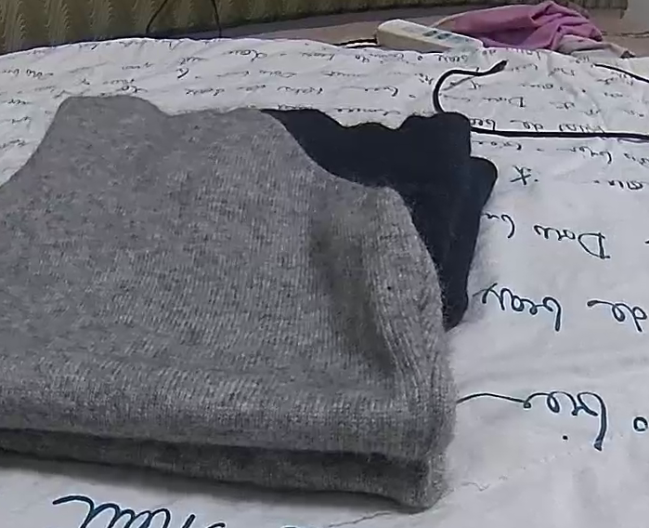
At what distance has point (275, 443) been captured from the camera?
0.531ft

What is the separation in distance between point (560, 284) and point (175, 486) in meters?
0.176

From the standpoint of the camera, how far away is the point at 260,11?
1.281 meters

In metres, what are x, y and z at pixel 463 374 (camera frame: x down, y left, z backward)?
(0.035, -0.045, -0.217)

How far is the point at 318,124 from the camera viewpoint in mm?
321

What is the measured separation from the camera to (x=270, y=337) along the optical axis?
20.8 centimetres

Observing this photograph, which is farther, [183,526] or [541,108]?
[541,108]

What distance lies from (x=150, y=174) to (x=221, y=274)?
0.210 feet

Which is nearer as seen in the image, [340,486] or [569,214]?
[340,486]

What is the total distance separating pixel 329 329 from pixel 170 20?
43.58 inches

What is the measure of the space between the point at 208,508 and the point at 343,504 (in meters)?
0.035

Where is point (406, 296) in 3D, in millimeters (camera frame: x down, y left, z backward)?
(9, -23, -191)

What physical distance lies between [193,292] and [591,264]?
0.173 meters

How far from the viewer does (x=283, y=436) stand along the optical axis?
0.528 feet

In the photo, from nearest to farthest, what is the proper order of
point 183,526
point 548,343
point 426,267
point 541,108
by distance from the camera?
point 183,526, point 426,267, point 548,343, point 541,108

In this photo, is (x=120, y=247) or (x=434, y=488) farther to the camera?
(x=120, y=247)

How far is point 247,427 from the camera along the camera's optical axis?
0.530ft

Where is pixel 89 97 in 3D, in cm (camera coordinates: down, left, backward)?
(-9.6, 12.8, -36.4)

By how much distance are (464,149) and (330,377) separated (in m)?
0.157

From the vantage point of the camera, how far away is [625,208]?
340mm

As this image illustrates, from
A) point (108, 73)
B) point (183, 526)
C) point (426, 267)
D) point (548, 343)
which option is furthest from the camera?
point (108, 73)

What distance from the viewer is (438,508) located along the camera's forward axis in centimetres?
16.7

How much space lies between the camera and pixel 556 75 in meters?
0.639
